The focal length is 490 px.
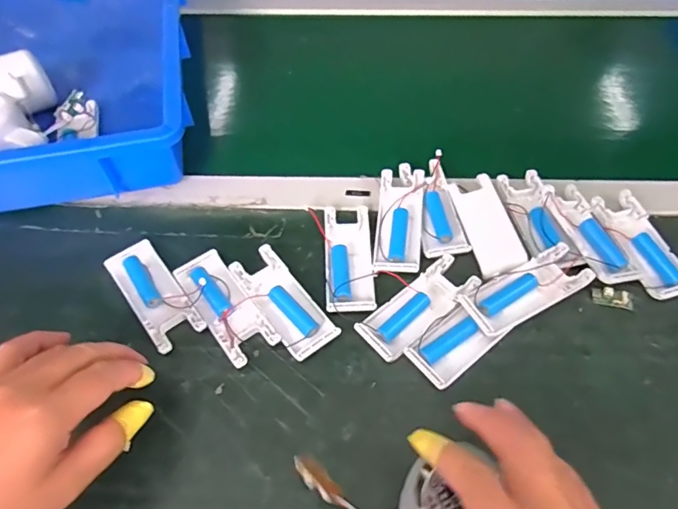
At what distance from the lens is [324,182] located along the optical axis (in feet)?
1.527

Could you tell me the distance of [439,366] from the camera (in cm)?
35.7

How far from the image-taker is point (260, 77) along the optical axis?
74.1 cm

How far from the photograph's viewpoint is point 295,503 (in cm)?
31.3

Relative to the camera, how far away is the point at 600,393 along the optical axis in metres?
0.346

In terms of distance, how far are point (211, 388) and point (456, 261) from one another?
0.726 ft

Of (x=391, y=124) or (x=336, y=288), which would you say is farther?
(x=391, y=124)

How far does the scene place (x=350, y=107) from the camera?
831 mm

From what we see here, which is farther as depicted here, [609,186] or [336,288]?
[609,186]

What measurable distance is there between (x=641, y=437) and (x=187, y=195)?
414 millimetres

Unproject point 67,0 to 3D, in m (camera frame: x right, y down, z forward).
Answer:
(-0.357, -0.333, 0.646)

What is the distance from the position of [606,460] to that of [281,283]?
0.261 metres

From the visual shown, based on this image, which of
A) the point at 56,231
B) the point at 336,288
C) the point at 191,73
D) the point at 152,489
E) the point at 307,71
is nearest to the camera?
the point at 152,489

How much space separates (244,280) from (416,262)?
0.144 metres

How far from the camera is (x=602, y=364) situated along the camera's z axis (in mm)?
359

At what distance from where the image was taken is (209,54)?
2.245 ft

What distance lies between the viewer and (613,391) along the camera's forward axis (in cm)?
34.6

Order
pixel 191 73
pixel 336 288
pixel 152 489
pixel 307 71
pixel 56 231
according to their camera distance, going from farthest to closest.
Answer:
1. pixel 307 71
2. pixel 191 73
3. pixel 56 231
4. pixel 336 288
5. pixel 152 489

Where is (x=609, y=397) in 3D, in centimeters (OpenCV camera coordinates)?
(19.3, 10.2, 34.4)

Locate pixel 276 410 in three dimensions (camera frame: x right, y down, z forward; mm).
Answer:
(-44, 110, 345)

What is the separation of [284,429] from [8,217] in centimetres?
31.8

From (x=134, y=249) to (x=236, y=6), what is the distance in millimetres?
407

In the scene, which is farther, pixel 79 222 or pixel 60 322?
pixel 79 222
